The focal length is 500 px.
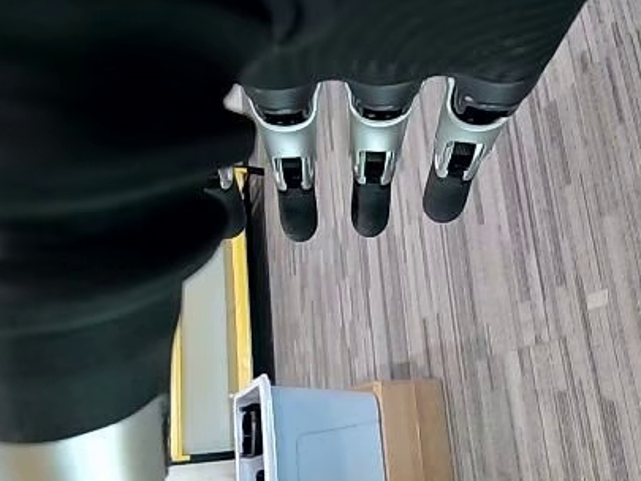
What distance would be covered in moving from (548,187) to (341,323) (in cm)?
88.9

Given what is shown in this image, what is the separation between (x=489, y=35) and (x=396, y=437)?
102.8cm

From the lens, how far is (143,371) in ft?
0.221

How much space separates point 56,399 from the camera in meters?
0.062

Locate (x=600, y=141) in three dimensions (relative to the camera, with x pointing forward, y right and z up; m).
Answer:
(0.760, 0.423, 0.147)

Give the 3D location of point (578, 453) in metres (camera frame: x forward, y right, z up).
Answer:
(0.736, 0.411, -0.337)

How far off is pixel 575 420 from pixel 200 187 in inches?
33.53

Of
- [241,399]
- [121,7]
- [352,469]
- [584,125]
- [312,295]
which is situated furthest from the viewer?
[312,295]

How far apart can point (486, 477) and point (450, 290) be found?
0.393 m

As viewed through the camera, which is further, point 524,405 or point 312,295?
point 312,295

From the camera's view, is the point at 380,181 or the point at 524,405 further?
the point at 524,405

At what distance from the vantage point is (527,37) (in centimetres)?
8.6

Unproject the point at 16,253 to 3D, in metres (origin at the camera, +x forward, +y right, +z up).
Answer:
(0.054, -0.031, -0.002)

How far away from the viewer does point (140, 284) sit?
0.198 ft

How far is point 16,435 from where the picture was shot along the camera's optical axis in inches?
2.48

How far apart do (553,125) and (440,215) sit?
2.529 ft

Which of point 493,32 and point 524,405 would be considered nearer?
point 493,32

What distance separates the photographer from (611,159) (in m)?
0.741

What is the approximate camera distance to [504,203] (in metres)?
0.943

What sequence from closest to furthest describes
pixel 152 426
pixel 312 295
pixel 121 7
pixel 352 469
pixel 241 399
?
pixel 121 7 < pixel 152 426 < pixel 352 469 < pixel 241 399 < pixel 312 295

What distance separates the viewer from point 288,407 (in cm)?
95.8

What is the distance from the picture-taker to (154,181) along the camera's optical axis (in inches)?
2.29

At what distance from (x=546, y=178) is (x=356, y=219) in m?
0.750
